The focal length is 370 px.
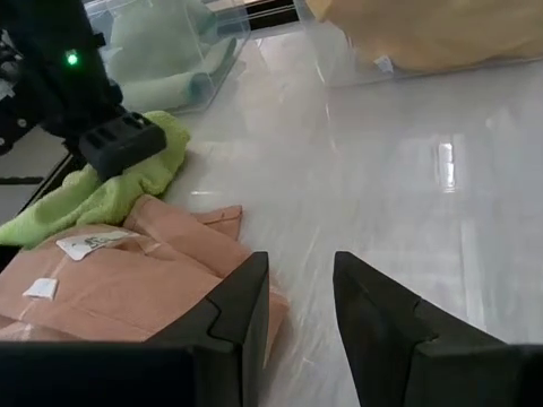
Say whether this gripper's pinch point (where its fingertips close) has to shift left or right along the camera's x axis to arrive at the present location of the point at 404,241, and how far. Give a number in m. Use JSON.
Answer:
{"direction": "right", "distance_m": 0.080}

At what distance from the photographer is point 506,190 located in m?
0.25

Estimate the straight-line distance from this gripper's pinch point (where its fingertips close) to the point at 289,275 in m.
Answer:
0.15

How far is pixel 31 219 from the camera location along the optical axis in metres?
0.33

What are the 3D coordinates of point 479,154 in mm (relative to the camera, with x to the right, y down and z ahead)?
(157, -37, 275)

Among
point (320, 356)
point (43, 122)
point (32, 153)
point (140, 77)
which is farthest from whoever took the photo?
point (32, 153)

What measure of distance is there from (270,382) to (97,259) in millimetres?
135

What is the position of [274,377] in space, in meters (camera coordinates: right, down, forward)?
(0.002, 0.103, 0.215)

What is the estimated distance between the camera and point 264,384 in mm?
214

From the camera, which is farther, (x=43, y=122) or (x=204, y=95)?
(x=204, y=95)

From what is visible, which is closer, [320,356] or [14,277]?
[320,356]

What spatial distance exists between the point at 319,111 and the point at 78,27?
22.1cm

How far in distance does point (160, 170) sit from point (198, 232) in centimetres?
10.2

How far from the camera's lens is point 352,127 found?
1.123ft

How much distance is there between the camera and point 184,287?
0.689 feet

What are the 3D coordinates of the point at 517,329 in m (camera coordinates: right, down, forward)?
(0.130, 0.067, 0.191)

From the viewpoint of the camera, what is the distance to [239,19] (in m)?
0.54

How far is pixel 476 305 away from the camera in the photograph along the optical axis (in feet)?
0.67

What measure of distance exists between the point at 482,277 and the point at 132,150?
0.25 meters

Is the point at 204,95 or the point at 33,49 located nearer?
the point at 33,49

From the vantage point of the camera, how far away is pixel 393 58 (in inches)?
14.08

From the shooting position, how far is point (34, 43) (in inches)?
9.81

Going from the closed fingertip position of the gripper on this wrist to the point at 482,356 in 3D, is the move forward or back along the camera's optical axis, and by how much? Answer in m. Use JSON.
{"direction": "back", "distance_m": 0.065}

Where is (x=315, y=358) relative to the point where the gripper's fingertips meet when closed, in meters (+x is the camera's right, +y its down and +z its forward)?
(0.015, 0.072, 0.105)

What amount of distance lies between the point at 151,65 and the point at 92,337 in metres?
0.32

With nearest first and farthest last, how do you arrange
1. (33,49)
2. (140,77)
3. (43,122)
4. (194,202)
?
(33,49)
(43,122)
(194,202)
(140,77)

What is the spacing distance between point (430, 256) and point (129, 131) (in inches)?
8.96
